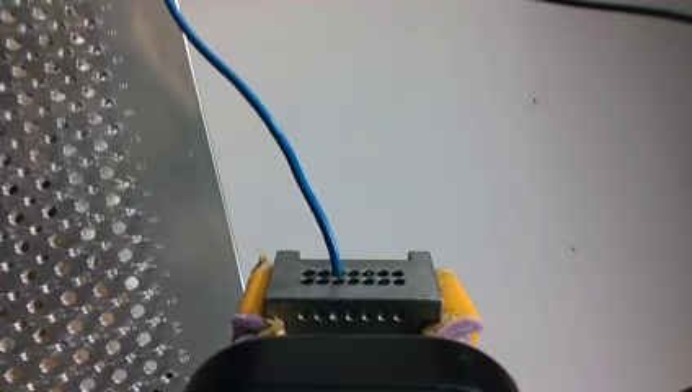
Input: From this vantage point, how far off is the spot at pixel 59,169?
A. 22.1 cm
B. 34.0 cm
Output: B
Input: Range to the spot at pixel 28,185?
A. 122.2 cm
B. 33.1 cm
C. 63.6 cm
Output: B
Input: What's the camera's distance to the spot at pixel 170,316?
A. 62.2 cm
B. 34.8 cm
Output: B
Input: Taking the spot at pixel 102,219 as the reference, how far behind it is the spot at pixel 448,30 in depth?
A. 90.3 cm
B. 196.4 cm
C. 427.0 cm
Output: A
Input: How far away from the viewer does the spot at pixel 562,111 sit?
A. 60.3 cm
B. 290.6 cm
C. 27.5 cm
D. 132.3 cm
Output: D
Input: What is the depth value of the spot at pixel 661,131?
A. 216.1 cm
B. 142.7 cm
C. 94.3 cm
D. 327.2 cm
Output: B
